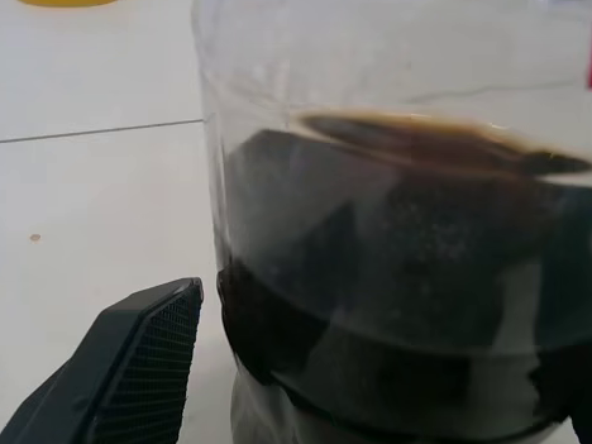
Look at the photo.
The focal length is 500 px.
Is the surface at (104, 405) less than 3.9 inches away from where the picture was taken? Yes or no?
Yes
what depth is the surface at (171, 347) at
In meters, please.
0.084 meters
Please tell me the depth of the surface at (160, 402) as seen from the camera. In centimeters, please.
7.7 centimeters
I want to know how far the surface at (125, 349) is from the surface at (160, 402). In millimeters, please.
12 millimeters
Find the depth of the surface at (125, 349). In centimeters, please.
7.0 centimeters
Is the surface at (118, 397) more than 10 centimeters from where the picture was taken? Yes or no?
No
